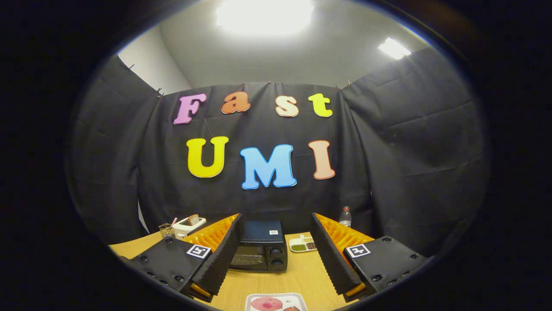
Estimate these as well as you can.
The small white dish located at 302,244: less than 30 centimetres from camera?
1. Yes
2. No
2
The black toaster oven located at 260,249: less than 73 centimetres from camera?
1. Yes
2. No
1
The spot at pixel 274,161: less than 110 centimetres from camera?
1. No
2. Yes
2
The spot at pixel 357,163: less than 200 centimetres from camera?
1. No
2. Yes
2
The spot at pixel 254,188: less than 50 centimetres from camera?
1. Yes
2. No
2
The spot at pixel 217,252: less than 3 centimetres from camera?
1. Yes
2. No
2
